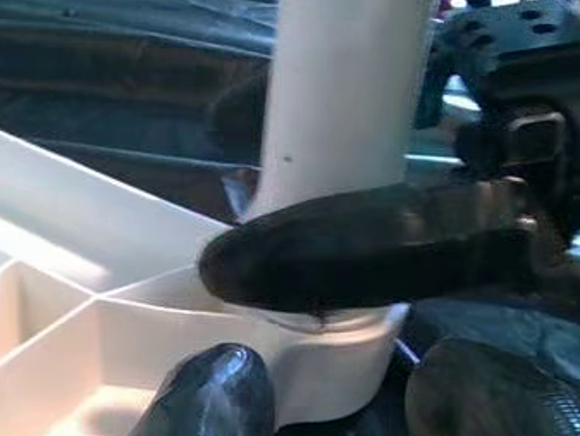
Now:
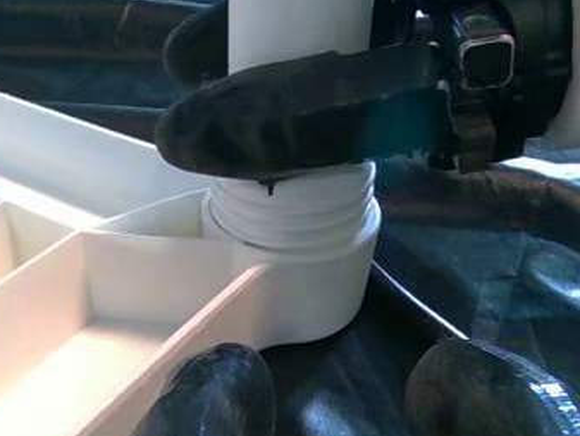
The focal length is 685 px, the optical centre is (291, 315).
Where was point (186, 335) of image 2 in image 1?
hidden
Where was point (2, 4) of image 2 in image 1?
[12, 34]
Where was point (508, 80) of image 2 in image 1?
[558, 176]
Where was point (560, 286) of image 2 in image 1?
[578, 371]
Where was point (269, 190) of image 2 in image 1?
moved
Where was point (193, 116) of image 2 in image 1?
moved
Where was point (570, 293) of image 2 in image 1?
out of view
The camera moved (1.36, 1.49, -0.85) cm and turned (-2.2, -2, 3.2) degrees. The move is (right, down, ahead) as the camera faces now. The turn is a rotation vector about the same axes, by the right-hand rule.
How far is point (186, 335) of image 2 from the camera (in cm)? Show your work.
Same point in image 1: hidden, so can't triangulate
Depth ≈ 16.3 cm
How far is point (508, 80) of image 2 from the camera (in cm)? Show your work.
Same point in image 1: (558, 176)
Lens distortion: small
Without the rotation = (558, 176) rotated by (2.2, 2, -3.2) degrees = (579, 130)
Shift in x = 579 - 508 = 71 px
Pixels from centre = 579 - 291 = 288 px
Depth = (focal length * move right - pixels from centre * move ahead) / shift = (685 * 1.36 - 288 * (-0.85)) / 71 = (931.6 - (-244.8)) / 71 = 1176.4 / 71 = 16.6 cm
